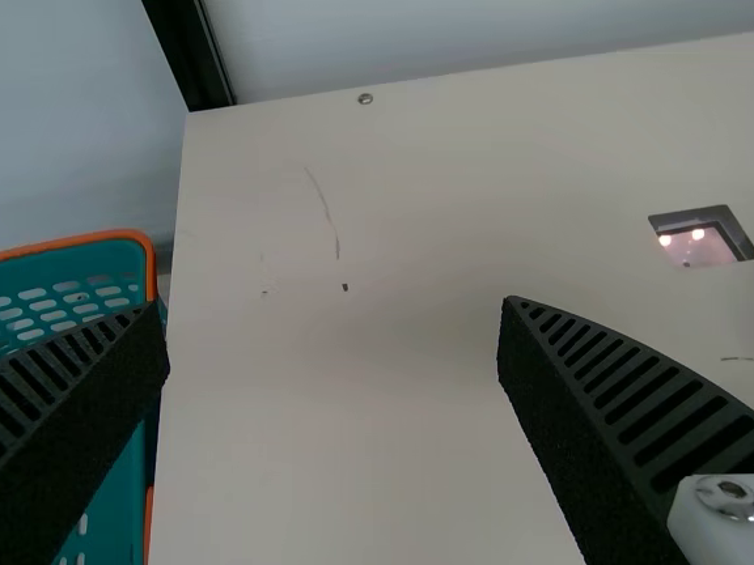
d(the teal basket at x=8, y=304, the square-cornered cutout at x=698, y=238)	0.608 metres
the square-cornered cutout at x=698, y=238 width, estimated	0.063 metres
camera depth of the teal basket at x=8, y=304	0.496 metres
